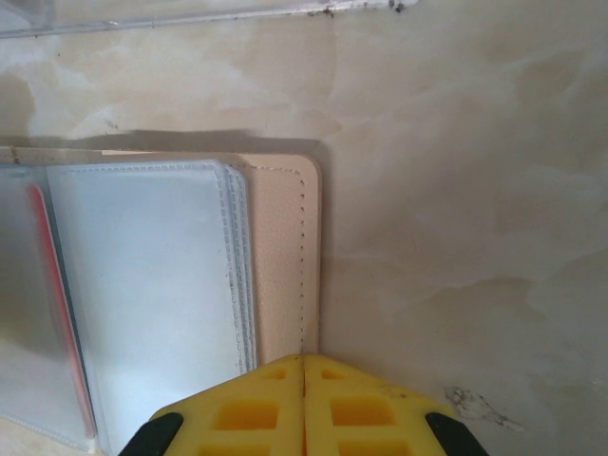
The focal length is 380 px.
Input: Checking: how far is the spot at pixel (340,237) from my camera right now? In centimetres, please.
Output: That's 8.4 centimeters.
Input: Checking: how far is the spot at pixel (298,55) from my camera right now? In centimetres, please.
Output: That's 7.9 centimeters.
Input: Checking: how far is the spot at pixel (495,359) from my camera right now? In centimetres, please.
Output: That's 7.7 centimeters.
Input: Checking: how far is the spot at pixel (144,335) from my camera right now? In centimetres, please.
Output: That's 10.8 centimeters.
